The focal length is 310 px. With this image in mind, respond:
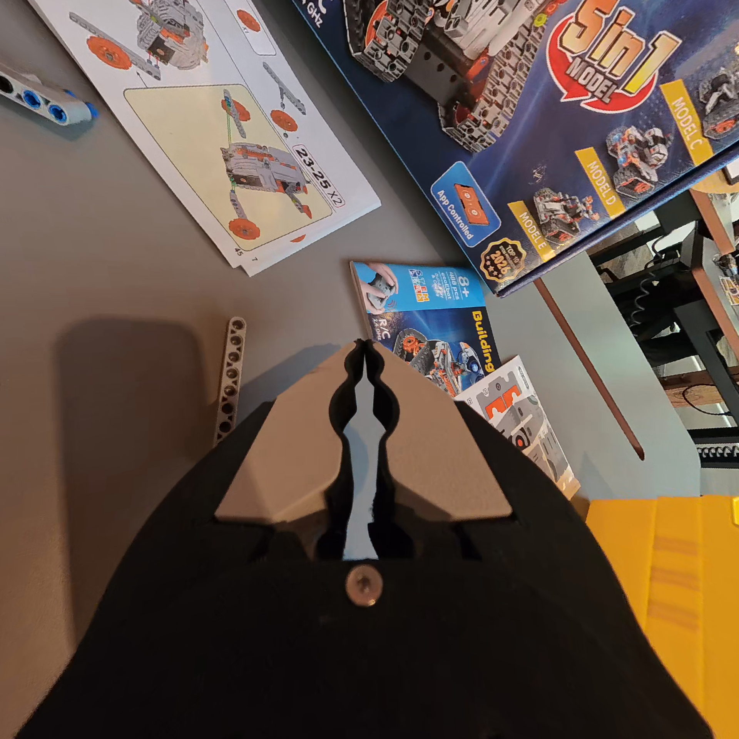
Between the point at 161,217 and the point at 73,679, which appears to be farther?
the point at 161,217

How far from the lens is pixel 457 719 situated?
3.8 centimetres

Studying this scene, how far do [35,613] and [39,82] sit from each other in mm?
198

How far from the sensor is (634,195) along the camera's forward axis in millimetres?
190

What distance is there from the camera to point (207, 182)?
0.163 m

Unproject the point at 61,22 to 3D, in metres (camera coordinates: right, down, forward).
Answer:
(-0.134, -0.152, 0.135)

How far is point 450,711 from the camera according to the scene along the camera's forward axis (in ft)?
0.126

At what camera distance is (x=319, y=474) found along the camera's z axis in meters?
0.073

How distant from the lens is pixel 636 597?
0.205 m

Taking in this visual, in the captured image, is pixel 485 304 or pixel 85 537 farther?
pixel 485 304

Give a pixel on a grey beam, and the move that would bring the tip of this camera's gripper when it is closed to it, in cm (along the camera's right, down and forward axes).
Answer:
(232, 380), offset (-6.1, 1.8, -1.2)

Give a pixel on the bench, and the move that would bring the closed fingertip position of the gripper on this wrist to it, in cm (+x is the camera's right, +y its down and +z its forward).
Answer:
(100, 280), offset (-11.0, -2.4, -2.4)

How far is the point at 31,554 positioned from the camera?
0.102 metres

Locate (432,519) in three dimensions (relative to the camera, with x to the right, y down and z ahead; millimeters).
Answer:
(13, 32, 65)

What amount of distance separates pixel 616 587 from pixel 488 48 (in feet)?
0.848

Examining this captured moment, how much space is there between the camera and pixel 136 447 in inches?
4.83

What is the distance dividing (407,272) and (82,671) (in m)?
0.220

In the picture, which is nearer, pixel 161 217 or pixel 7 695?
pixel 7 695

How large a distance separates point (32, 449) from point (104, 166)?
0.405 ft
